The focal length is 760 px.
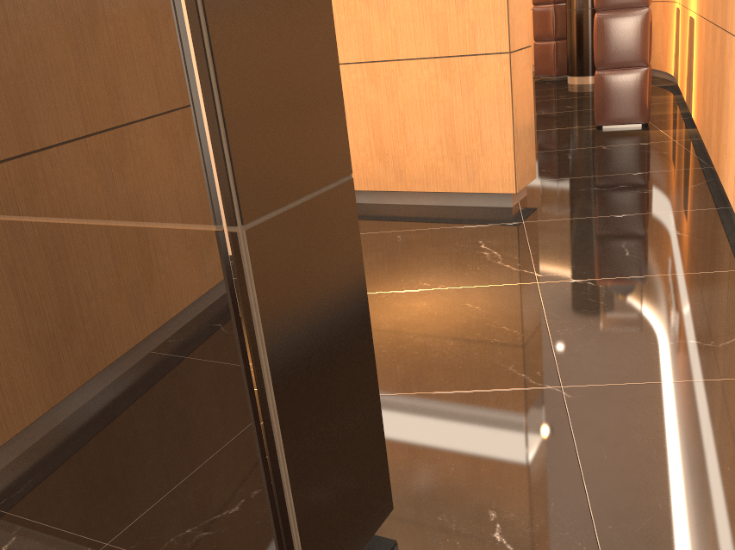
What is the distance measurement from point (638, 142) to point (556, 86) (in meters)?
4.17

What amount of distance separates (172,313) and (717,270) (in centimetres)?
288

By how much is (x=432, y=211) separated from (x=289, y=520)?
349cm

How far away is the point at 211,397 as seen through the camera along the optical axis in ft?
4.29

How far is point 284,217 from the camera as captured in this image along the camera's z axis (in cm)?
146

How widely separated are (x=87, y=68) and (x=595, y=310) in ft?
8.27

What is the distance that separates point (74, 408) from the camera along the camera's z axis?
3.24 ft

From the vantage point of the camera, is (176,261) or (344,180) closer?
(176,261)

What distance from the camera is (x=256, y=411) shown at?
1.46 meters

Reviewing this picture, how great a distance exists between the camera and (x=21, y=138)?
35.7 inches

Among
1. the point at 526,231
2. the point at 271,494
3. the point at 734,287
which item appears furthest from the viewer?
the point at 526,231

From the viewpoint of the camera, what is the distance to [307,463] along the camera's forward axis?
1.59m

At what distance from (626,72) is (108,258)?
252 inches

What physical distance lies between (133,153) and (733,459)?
1.79 meters

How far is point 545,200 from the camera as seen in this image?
4826 mm

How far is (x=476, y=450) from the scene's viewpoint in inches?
89.2

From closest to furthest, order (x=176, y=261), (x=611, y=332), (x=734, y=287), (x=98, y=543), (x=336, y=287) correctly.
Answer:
(x=98, y=543), (x=176, y=261), (x=336, y=287), (x=611, y=332), (x=734, y=287)

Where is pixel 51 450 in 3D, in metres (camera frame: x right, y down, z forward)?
(-0.39, 0.22, 0.95)

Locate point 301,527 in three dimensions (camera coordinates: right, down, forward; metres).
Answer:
(-0.14, 0.52, 1.58)

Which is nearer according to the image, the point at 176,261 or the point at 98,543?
the point at 98,543

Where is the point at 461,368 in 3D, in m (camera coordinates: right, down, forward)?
(0.34, 0.34, 2.78)

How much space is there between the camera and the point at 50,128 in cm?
95

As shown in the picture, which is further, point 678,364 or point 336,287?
point 678,364
